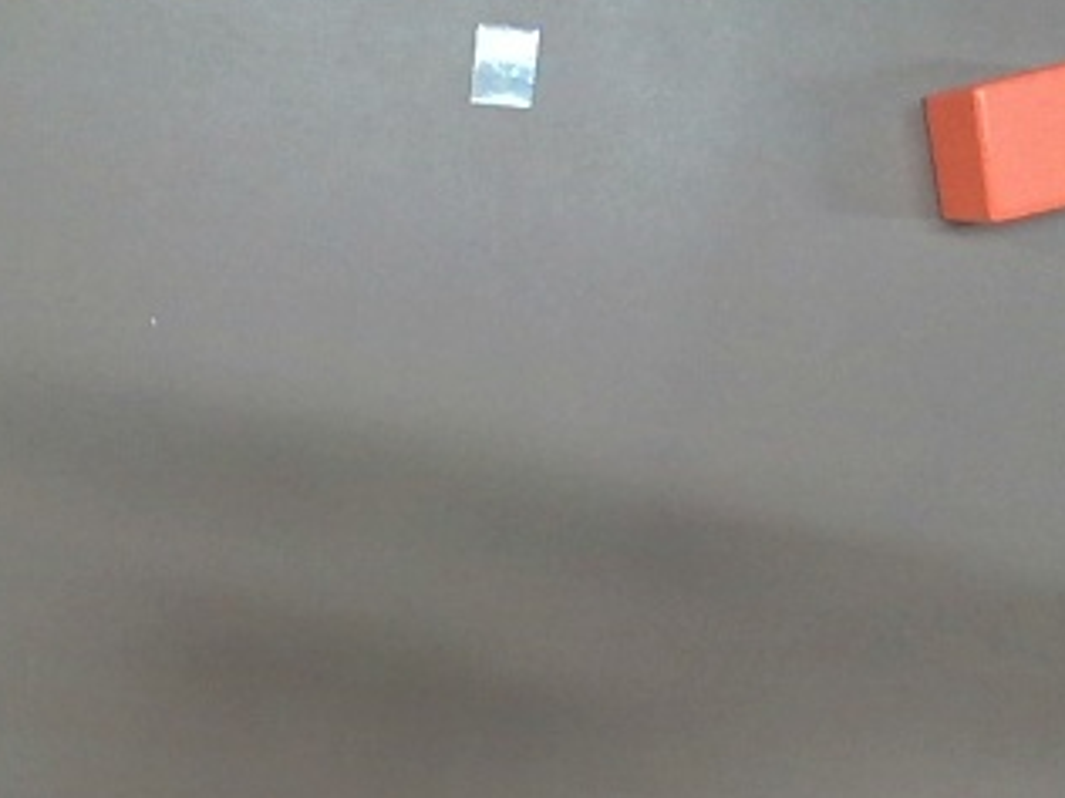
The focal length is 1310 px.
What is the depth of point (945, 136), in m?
0.490
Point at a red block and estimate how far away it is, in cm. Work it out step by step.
Pixel: (1026, 143)
Edges: (1012, 75), (1044, 209)
Size in pixels = sqrt((1044 - 1012)**2 + (209 - 75)**2) = 138 px
Physical size ~ 4.9 cm
Depth = focal length * physical size / size in pixels = 1310 * 4.9 / 138 = 46.5 cm
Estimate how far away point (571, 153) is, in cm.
51.3
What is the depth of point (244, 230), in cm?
52.3
